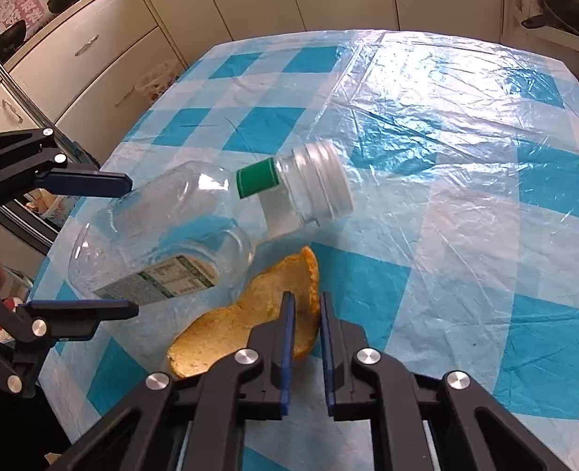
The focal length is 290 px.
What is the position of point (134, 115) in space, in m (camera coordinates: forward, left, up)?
(1.146, 0.748, 0.563)

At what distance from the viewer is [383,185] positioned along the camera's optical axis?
0.527 feet

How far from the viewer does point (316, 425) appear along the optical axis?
108mm

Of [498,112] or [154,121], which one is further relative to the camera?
[154,121]

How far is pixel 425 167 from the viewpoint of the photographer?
0.516 ft

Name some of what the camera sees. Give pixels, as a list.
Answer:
- black pan [578,20]

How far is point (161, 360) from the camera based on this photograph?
5.83 inches

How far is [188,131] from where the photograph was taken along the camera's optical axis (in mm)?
263

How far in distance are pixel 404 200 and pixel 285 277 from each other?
0.078 metres

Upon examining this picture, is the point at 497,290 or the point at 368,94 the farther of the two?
the point at 368,94

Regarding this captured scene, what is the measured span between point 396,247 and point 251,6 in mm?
1207

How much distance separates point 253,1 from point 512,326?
1259mm

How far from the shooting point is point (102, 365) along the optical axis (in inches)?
6.24

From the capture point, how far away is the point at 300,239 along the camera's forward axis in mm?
161

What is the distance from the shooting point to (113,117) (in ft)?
3.435

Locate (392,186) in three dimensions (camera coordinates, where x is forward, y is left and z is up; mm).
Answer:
(158, -59, 28)

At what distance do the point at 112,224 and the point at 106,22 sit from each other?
4.494ft

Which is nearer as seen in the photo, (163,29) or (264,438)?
(264,438)
